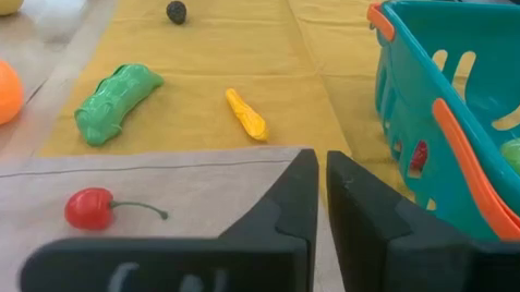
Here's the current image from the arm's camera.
Prompt: gripper to the small red toy berry at pixel <89, 205>: go left or go right?
Response: left

Prompt: what is distance of the small red toy berry at pixel <89, 205> to the camera
Report lengths in centimetres.
Response: about 20.1 centimeters

